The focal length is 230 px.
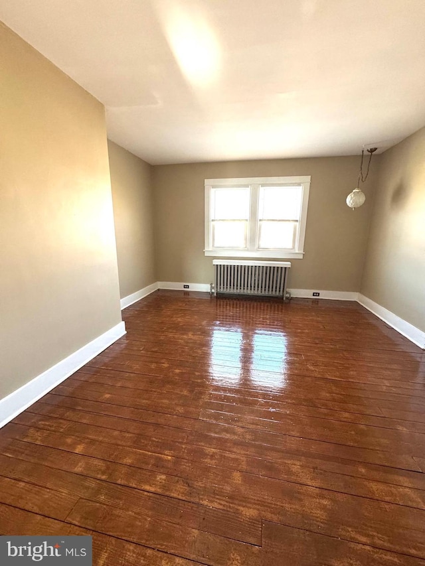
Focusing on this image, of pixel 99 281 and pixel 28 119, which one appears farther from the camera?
pixel 99 281

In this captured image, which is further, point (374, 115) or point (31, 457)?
point (374, 115)

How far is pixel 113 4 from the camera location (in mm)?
1328

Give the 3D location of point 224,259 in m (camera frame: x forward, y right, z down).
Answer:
(4.75, 0.24, -0.50)

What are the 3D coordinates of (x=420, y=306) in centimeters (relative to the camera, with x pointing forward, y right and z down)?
(277, 253, 29)

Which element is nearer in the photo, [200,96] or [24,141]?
[24,141]

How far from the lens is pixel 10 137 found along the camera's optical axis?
1538mm

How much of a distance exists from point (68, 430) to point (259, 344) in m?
1.93

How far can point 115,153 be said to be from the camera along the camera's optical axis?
3.47m

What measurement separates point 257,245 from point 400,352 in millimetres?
2815

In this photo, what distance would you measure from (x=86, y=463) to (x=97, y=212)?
211 cm

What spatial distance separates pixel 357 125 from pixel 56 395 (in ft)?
14.1

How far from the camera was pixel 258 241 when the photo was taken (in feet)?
15.0

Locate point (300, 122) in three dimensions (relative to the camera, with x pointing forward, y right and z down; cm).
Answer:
(273, 105, -193)

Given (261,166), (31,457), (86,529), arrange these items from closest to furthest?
(86,529)
(31,457)
(261,166)

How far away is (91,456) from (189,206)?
13.9 ft

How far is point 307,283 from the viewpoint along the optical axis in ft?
14.9

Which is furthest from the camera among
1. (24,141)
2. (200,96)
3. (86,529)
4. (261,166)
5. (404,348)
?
(261,166)

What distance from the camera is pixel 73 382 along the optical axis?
2.01 meters

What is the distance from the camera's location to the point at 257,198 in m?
4.39

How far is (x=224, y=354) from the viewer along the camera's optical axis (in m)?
2.46

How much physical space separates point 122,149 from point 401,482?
185 inches

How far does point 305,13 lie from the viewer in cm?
138
